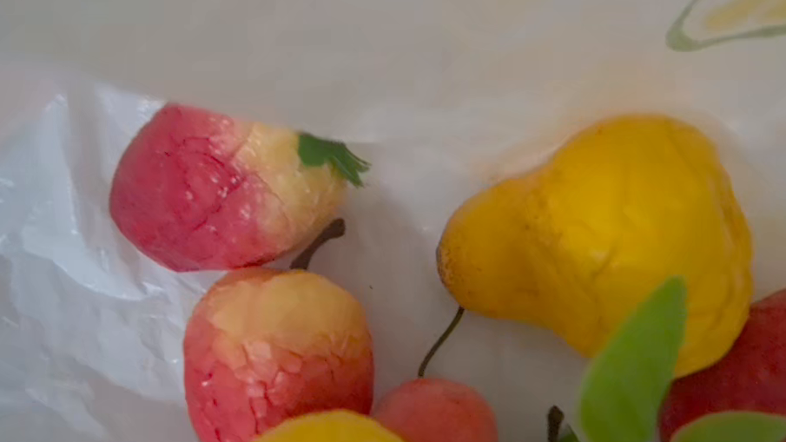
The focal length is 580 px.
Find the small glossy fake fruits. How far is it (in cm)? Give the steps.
Pixel: (276, 361)
Opposite edges: (184, 384), (365, 318)
Size in the image = sqrt((365 - 184)^2 + (384 - 318)^2) = 193 px
Physical size: about 5.1 cm
Depth = focal length * physical size / size in the image = 580 * 5.1 / 193 = 15.3 cm
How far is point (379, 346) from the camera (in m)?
0.192
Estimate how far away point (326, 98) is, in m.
0.209
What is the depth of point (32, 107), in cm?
21.6
